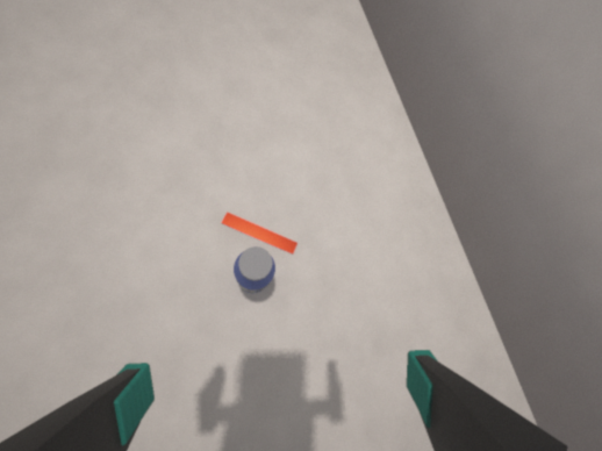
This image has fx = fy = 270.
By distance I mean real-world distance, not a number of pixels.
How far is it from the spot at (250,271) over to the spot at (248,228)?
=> About 14.5 cm.
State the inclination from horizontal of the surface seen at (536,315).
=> About 90°.
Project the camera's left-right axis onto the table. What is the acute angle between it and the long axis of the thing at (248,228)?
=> About 22°.
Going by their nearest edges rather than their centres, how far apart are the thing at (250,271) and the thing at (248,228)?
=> About 2.8 cm.
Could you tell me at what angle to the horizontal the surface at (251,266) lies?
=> About 0°.
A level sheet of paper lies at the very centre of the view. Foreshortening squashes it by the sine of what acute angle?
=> About 71°.
